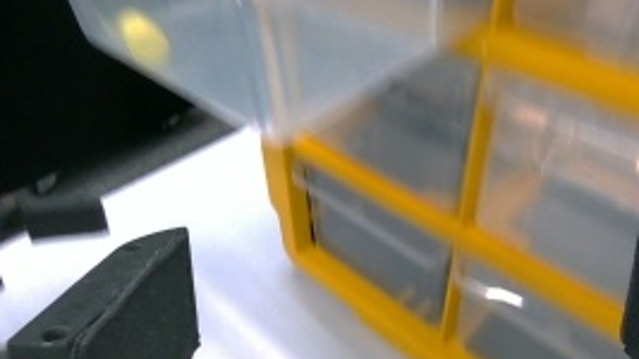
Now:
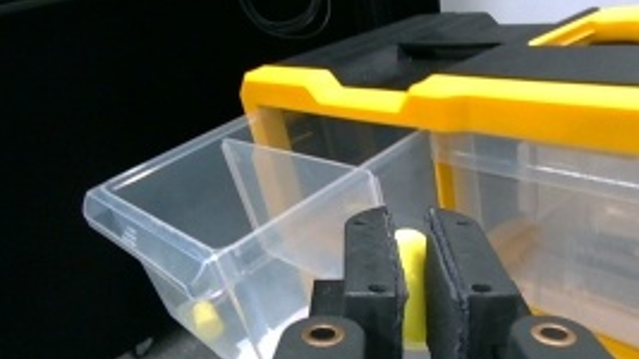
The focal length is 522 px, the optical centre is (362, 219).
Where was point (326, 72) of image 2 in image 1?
out of view
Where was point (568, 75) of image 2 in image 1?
out of view
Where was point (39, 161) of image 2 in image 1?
out of view
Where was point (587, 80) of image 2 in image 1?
out of view
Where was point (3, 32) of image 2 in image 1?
out of view
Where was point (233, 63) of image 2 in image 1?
out of view
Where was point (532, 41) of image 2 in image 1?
out of view
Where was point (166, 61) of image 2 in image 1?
out of view
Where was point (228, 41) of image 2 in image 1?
out of view
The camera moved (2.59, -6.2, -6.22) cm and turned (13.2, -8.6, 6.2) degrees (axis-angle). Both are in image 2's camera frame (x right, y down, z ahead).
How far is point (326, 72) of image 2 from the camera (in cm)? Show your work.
Match in image 1: out of view, so can't triangulate
Estimated depth ~ 25.6 cm
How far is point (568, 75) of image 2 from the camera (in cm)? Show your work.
Match in image 1: out of view, so can't triangulate
Estimated depth ~ 18.0 cm
